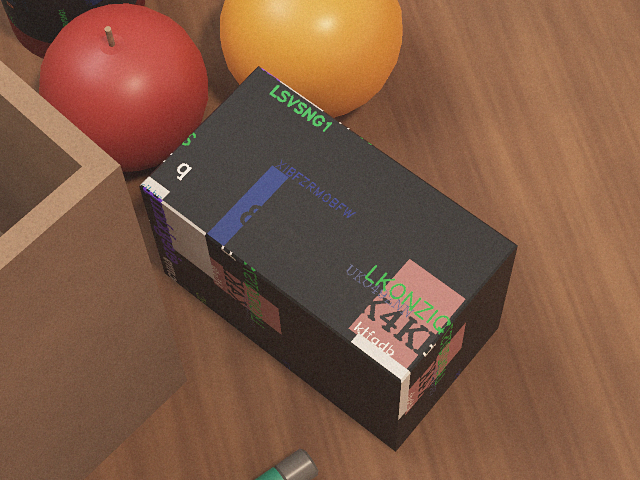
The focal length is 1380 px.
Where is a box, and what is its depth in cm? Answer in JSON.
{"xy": [328, 254], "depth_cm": 47.7}
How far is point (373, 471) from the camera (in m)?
0.52
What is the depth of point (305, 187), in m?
0.49
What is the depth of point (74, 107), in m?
0.53
